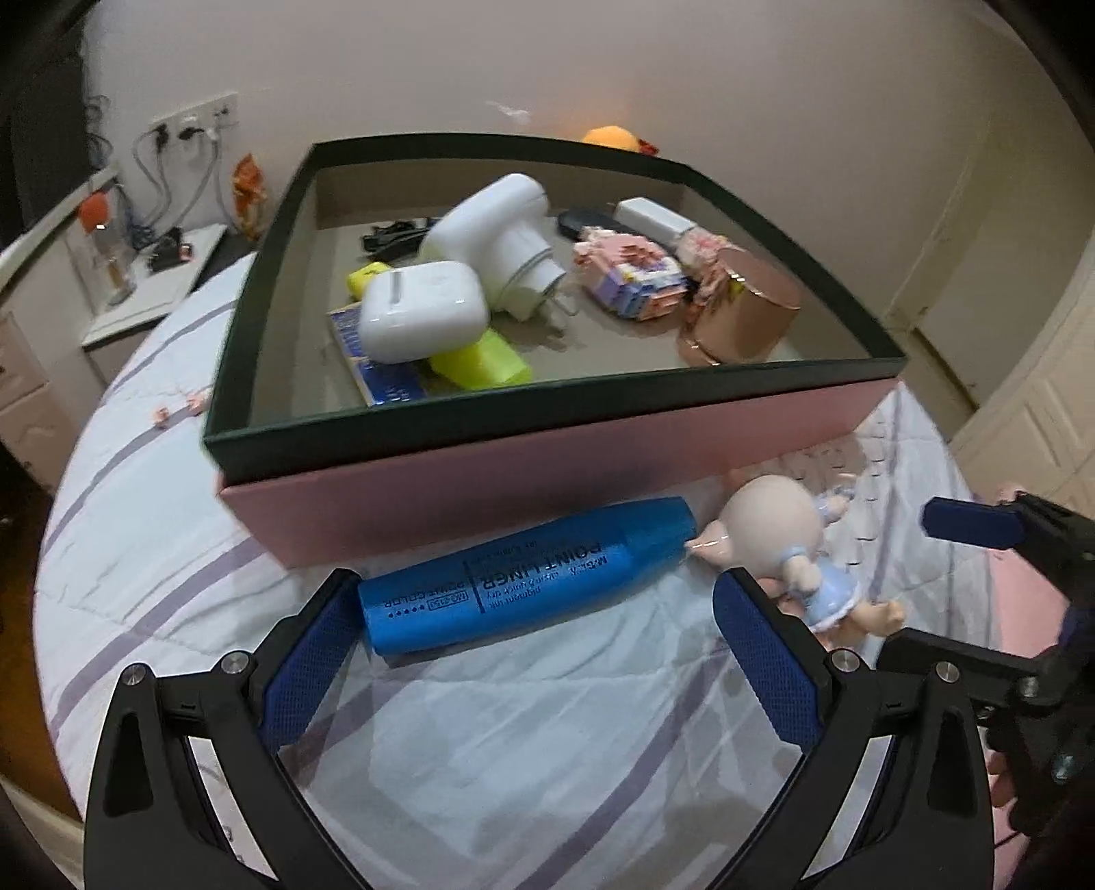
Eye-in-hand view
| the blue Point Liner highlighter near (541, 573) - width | 0.025 m |
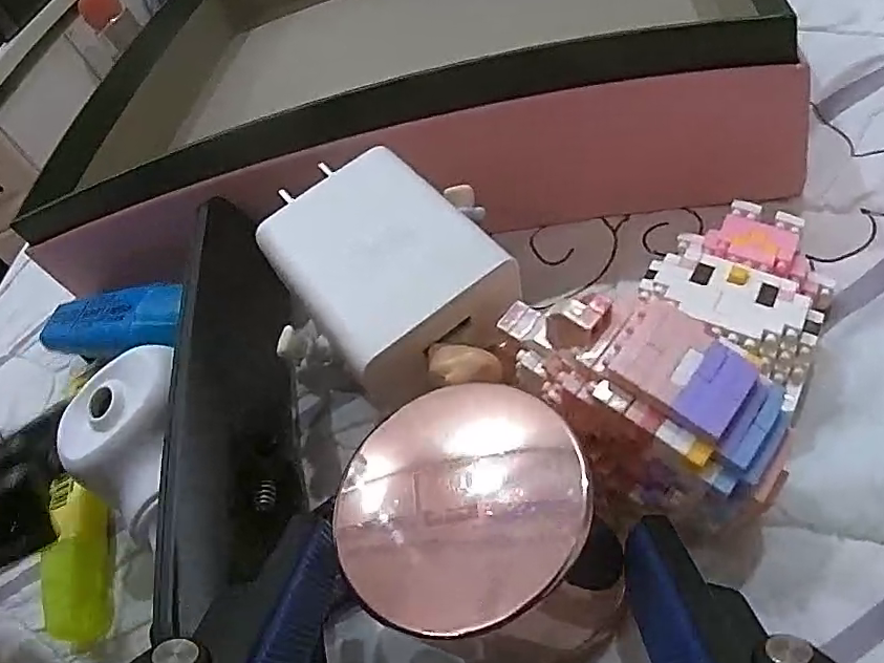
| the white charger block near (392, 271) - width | 0.039 m |
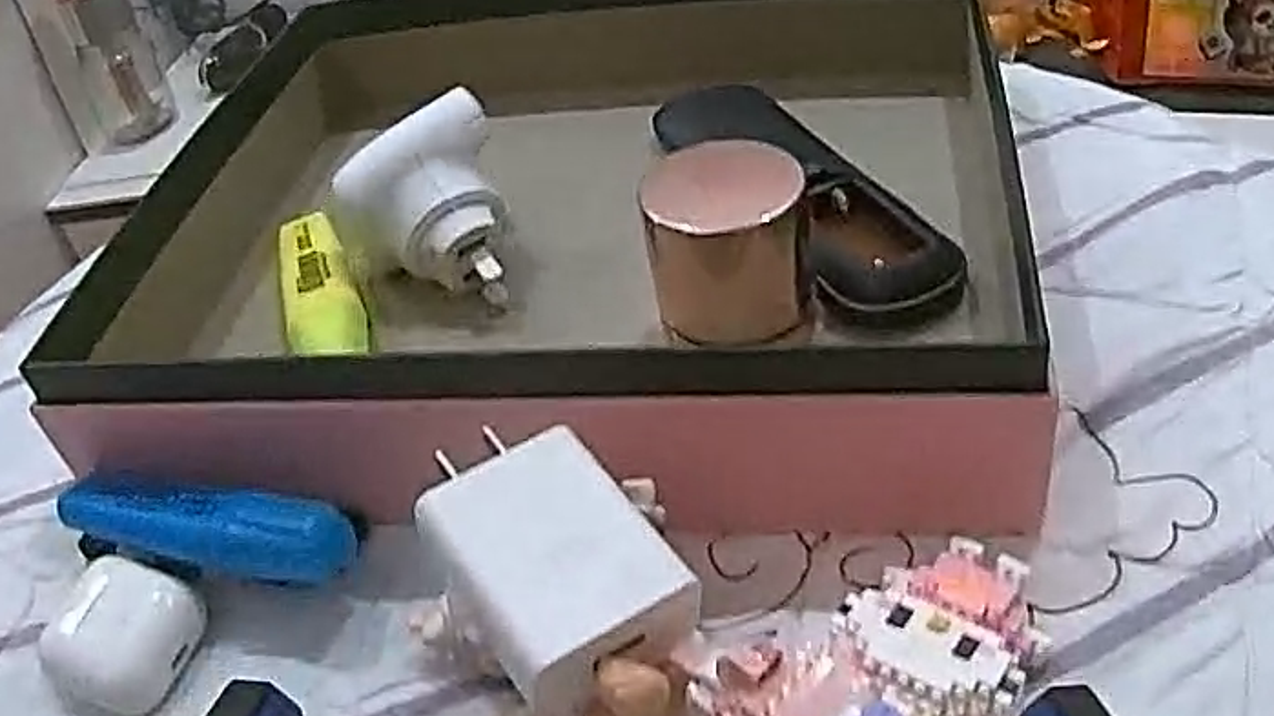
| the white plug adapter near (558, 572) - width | 0.044 m |
